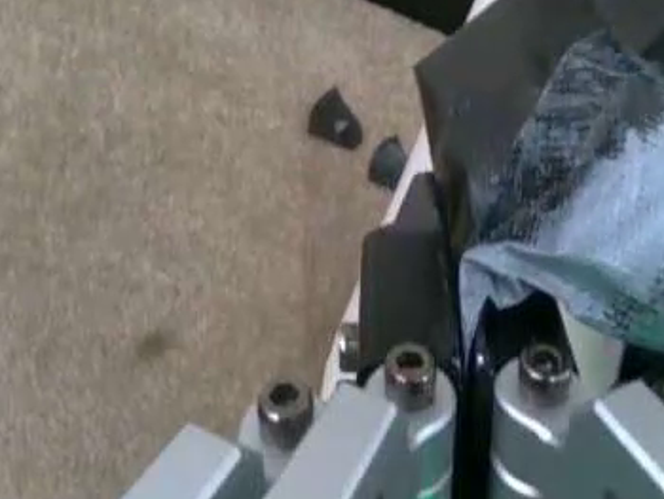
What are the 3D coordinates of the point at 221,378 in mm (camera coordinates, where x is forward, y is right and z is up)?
(363, -62, -55)

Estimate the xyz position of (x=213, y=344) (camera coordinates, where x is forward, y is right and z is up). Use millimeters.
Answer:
(371, -68, -41)

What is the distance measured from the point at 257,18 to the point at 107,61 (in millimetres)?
130

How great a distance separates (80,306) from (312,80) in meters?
0.232

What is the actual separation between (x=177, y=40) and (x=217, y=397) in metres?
0.215

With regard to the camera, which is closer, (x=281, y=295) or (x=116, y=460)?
(x=116, y=460)

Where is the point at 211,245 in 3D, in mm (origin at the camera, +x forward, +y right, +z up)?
(401, -75, 2)

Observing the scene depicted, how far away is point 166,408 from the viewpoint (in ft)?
1.124

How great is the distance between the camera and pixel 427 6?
58.6 centimetres

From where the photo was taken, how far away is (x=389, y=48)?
1.838 feet

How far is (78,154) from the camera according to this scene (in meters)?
0.392

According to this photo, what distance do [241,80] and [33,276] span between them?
0.189m

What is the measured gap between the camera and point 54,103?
0.400m

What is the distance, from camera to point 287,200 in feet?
1.440

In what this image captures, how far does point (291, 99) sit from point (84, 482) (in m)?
0.262

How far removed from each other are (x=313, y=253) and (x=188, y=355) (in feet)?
0.346

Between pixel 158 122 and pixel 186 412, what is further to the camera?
pixel 158 122

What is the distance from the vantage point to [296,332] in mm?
396

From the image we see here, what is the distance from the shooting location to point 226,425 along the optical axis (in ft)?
1.156

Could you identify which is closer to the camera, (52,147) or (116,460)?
(116,460)

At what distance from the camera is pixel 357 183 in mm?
471
